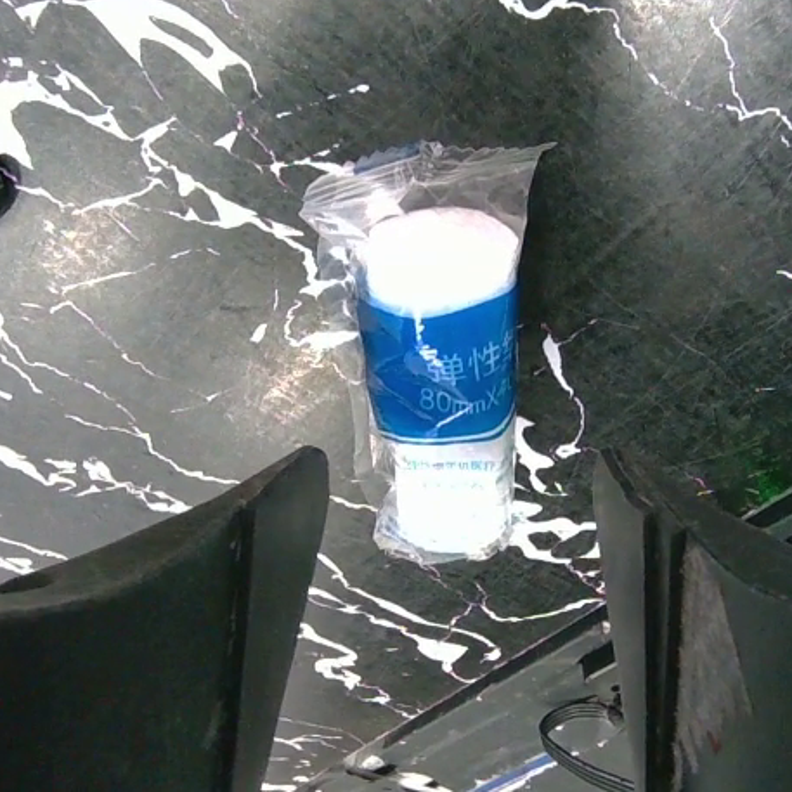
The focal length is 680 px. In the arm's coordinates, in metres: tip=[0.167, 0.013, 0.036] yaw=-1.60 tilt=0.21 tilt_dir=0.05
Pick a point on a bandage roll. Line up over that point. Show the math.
Bandage roll: pixel (441, 376)
Where the gripper would land: (459, 459)
Offset right in the picture ≈ -0.003 m
Offset up in the picture ≈ 0.025 m
Picture right, in the arm's axes = (cos(yaw), sin(yaw)) = (cos(-1.60), sin(-1.60)) = (-0.029, -1.000)
Picture up, in the arm's axes = (-sin(yaw), cos(yaw)) = (1.000, -0.029)
Move = offset right · picture right + offset up · picture up = -0.003 · (-0.029, -1.000) + 0.025 · (1.000, -0.029) = (0.025, 0.002) m
Goal = tip + move = (0.167, 0.013) + (0.025, 0.002) = (0.192, 0.015) m
Length of the move = √(0.025² + 0.002²) = 0.025 m
Lined up before moving (within 0.02 m)? 0.025 ≥ 0.02, so no
